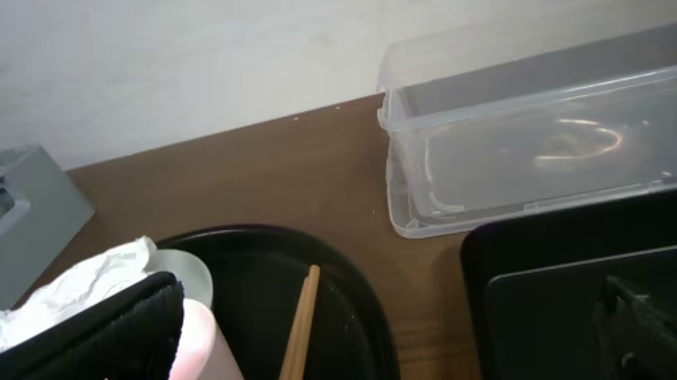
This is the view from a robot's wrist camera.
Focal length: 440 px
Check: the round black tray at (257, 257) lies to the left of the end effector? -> Yes.
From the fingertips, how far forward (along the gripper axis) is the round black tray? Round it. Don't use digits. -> Twenty-three centimetres.
